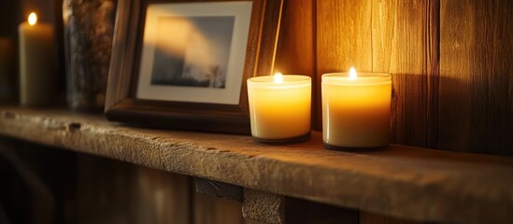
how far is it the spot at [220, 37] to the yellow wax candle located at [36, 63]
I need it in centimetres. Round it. 49 centimetres
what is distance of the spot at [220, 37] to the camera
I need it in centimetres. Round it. 141 centimetres
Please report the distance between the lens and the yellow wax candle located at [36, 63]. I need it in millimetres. 1766 millimetres
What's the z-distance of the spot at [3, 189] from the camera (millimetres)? 1916 millimetres
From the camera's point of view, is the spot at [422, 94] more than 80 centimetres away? yes
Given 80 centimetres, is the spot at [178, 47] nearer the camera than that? no
